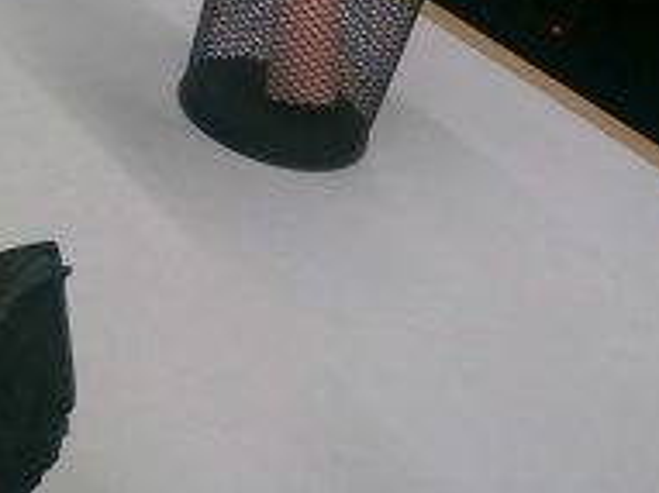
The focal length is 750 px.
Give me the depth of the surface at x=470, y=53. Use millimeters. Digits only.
477
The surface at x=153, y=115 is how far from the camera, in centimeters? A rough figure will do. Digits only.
29
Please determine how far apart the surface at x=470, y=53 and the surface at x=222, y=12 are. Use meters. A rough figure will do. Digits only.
0.24
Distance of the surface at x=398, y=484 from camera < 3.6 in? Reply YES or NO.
NO
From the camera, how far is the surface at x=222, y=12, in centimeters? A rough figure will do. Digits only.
27
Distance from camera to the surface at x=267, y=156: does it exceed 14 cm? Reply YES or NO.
YES
